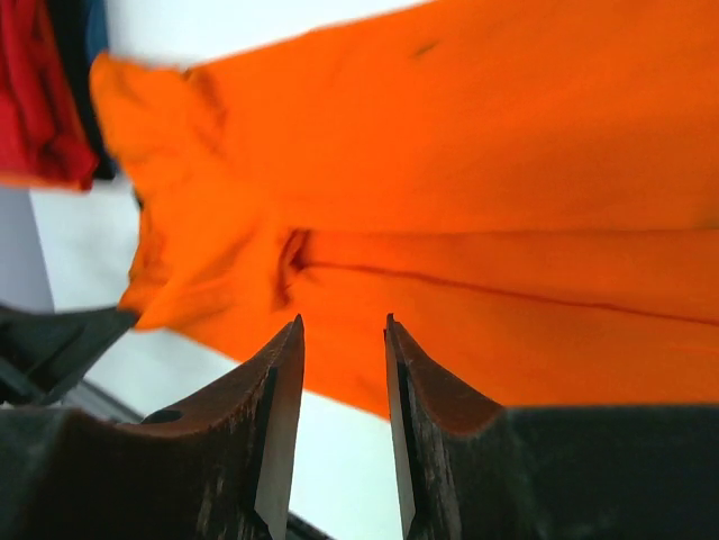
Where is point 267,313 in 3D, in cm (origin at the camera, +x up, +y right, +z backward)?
(-2.8, -6.4, -30.1)

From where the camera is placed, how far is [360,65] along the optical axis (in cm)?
22.2

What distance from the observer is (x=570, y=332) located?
0.630 feet

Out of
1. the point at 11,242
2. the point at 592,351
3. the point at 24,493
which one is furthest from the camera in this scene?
the point at 11,242

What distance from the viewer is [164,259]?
0.369 m

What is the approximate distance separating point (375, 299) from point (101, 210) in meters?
0.359

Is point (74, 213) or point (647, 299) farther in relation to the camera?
point (74, 213)

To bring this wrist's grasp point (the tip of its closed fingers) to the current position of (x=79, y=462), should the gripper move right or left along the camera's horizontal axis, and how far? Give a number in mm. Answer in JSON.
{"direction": "left", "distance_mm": 18}

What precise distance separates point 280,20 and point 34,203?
0.510m

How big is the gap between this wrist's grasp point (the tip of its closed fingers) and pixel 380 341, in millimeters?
113

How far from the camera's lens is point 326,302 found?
27.4cm

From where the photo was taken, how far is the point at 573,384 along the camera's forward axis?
19.6 cm

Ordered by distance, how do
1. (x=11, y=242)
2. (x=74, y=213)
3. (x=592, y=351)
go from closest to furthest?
(x=592, y=351)
(x=74, y=213)
(x=11, y=242)

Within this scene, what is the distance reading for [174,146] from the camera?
0.322 m

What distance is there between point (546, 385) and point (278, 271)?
0.165 meters

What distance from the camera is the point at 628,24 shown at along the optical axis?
0.154 m

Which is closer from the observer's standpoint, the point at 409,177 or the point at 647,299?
the point at 647,299

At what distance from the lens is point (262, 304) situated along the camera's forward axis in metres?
0.298

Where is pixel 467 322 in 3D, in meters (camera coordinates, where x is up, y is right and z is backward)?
(-0.025, 0.053, -0.222)

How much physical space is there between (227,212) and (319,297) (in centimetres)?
9.4

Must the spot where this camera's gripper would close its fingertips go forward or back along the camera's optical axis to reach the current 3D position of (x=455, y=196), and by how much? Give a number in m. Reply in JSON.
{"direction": "forward", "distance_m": 0.060}

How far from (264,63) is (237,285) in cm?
14.7

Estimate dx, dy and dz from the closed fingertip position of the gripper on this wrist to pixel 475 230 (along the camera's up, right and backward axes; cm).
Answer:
(3.9, 5.9, -5.8)

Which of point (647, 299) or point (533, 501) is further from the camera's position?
point (647, 299)

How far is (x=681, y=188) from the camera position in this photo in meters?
0.156

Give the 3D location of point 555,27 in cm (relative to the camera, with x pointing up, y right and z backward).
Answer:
(9.4, 7.4, -16.8)

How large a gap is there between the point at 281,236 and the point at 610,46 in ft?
0.618
